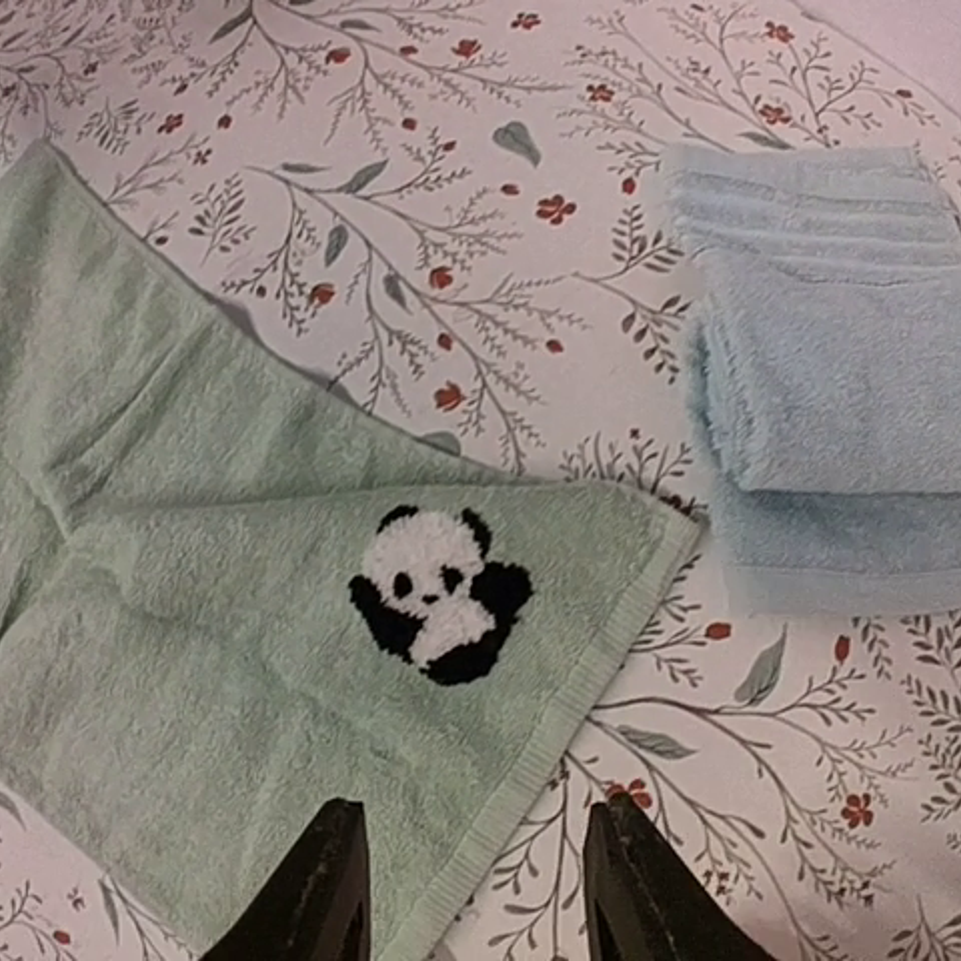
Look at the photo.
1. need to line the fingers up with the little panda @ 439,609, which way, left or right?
Left
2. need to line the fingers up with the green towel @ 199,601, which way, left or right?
Left
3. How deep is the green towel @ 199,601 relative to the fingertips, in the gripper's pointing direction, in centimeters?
Roughly 15.0 centimeters
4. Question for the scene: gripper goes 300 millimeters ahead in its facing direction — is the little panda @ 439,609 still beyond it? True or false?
False
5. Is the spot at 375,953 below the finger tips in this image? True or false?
True
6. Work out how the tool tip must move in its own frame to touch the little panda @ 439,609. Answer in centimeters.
Left 1.1 centimeters, down 6.1 centimeters, forward 14.0 centimeters
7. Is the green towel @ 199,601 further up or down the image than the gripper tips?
Up
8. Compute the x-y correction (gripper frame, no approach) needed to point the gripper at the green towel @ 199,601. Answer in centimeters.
Left 10.9 centimeters, down 6.8 centimeters
